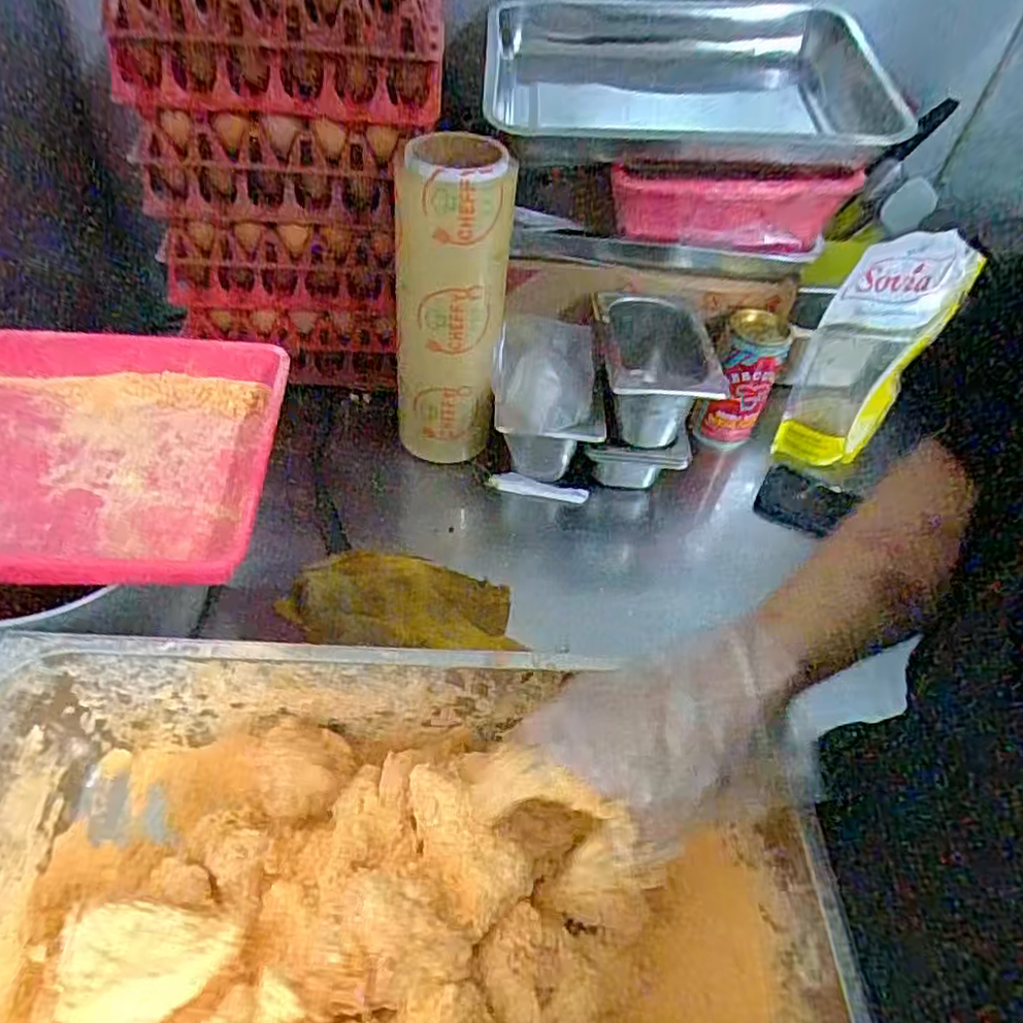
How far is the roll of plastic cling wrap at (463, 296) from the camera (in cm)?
69.7
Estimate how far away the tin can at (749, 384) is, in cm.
79.2
